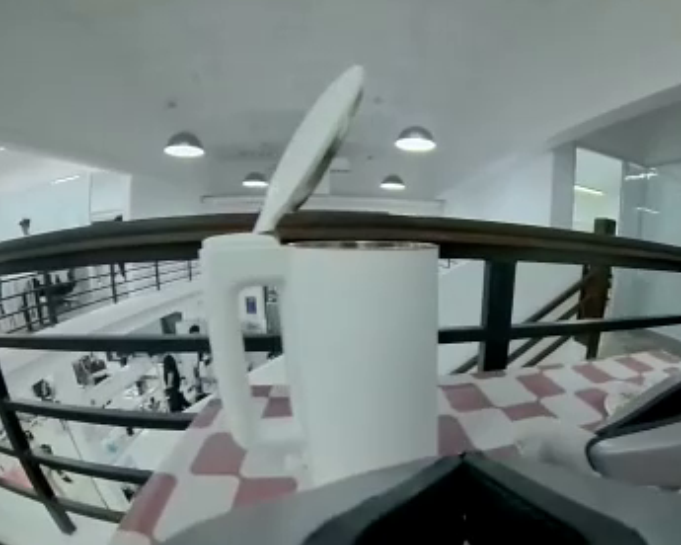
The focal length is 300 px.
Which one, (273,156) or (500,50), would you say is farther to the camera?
(273,156)

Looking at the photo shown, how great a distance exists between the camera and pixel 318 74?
4.103 metres

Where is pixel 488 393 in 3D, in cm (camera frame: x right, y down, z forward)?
(22.5, 19.6, 40.6)

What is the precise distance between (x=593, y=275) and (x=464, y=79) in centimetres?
333.4

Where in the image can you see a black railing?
(608,249)

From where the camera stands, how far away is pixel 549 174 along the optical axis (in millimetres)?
2744

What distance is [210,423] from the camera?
40.4cm

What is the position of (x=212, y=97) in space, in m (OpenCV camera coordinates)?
(-2.202, -2.757, 4.692)

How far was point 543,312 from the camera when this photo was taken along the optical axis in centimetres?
191.7

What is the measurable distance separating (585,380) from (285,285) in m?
0.526

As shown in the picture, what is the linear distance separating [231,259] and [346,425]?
0.489 ft

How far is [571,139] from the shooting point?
219.2cm

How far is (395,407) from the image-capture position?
22.4 centimetres

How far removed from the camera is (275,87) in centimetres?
451.9

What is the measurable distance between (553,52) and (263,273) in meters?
3.552

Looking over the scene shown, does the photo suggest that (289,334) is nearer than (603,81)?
Yes

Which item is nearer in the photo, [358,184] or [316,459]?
[316,459]

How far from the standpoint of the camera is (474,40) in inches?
111.26
